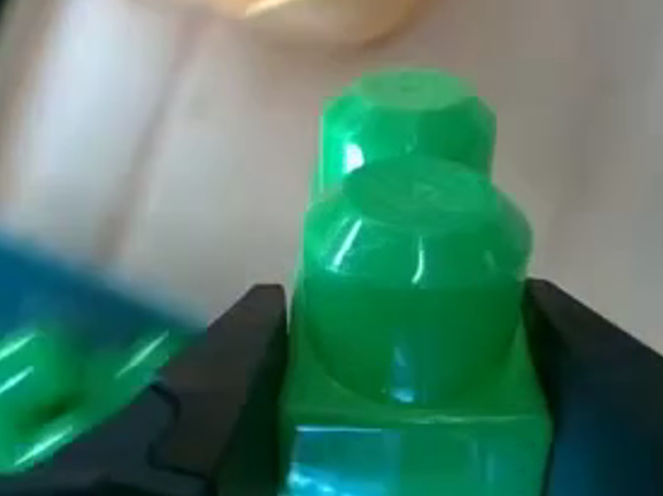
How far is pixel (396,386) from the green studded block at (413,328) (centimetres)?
About 0.7 cm, straight-line.
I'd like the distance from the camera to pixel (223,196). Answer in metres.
Roughly 0.296 m from the viewpoint.
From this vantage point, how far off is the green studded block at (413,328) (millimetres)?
Somewhere near 87 mm.
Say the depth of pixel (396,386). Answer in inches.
Roughly 3.5 in from the viewpoint.
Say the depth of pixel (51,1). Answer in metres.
I'd estimate 0.333 m.
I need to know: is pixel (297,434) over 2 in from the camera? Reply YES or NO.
YES
